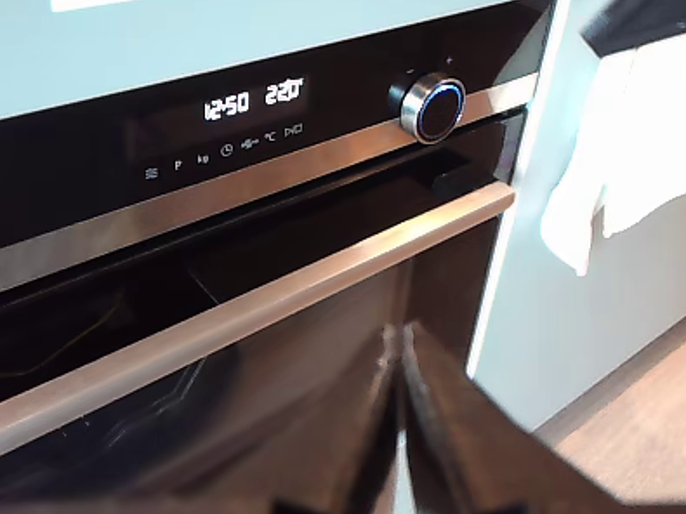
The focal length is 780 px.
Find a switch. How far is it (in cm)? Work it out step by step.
Position in the image: (431, 106)
Opposite edges: (423, 143), (428, 74)
Apparent size = √((428 − 423)² + (143 − 74)²) = 69 px
Physical size ≈ 5.0 cm
Depth = focal length × physical size / apparent size = 780 × 5.0 / 69 = 56.5 cm
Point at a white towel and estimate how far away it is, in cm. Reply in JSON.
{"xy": [622, 150], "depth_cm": 69.0}
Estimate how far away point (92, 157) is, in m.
0.396
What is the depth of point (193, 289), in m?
0.481
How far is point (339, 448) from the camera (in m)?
0.090
